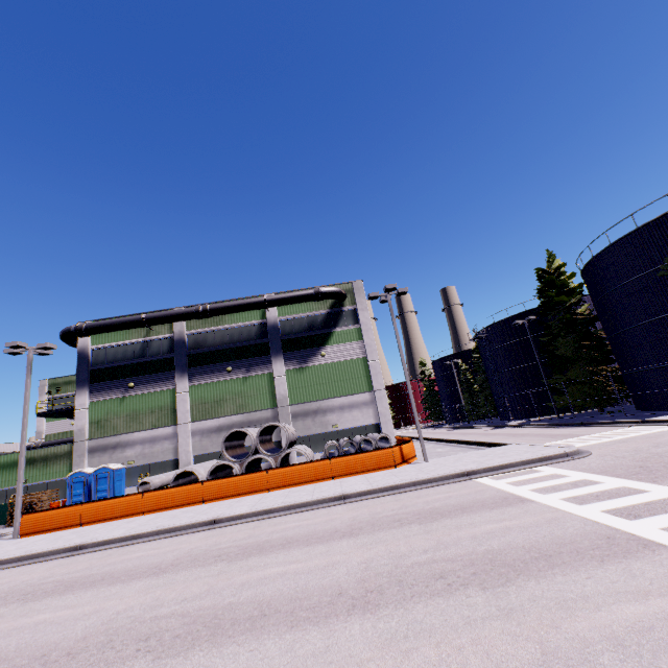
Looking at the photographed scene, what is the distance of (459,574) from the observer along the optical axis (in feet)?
18.9

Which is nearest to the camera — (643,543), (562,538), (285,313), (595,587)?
(595,587)

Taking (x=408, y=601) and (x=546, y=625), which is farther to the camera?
(x=408, y=601)

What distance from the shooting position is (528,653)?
147 inches

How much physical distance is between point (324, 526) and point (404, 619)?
580 centimetres

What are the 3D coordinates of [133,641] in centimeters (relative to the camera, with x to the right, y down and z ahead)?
(-330, 504, 548)

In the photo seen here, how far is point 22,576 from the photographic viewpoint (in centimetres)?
1053

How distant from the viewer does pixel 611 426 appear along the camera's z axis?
2086 cm

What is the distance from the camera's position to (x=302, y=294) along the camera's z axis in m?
28.2

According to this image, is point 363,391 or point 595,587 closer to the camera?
point 595,587

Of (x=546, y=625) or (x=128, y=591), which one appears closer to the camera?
(x=546, y=625)

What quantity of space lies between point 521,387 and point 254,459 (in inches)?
1315

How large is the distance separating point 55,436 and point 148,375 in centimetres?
2529

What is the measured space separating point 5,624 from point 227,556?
4.49 metres

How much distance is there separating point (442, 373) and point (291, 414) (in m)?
44.1

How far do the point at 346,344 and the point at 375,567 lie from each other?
22.5 meters

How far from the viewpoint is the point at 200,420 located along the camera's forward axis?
26688mm

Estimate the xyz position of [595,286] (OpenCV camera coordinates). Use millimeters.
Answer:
(21564, -3917, 27547)

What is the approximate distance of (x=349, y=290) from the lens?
30.3 m

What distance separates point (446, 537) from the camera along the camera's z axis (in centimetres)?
758

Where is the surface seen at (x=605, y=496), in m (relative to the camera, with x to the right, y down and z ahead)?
(6.83, 4.08, 8.39)

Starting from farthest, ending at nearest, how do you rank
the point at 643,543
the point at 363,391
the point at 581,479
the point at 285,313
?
the point at 285,313 > the point at 363,391 > the point at 581,479 > the point at 643,543

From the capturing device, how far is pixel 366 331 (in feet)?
95.2
